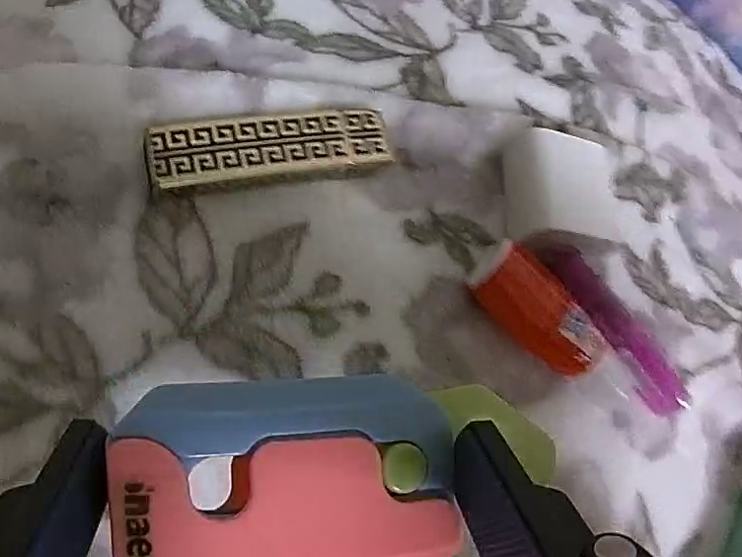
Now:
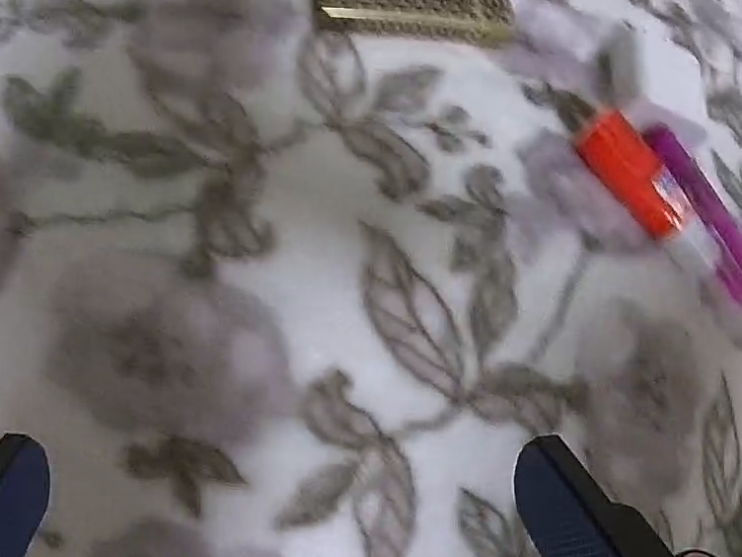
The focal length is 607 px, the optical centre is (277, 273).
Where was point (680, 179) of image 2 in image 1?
[590, 309]
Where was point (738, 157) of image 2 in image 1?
[648, 238]
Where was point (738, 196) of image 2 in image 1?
[650, 286]
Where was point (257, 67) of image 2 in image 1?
[89, 269]
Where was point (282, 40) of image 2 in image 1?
[115, 226]
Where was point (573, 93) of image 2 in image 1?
[463, 215]
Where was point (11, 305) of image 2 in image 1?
out of view
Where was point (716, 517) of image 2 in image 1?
out of view
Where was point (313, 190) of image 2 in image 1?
hidden
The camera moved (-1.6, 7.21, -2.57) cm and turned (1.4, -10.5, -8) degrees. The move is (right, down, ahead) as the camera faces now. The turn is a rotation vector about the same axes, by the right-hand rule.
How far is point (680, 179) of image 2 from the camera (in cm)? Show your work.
Same point in image 1: (590, 309)
Lens distortion: too large to triangulate
Estimated depth: about 20.1 cm
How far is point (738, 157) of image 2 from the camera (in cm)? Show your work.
Same point in image 1: (648, 238)
Lens distortion: too large to triangulate
Estimated depth: about 22.7 cm
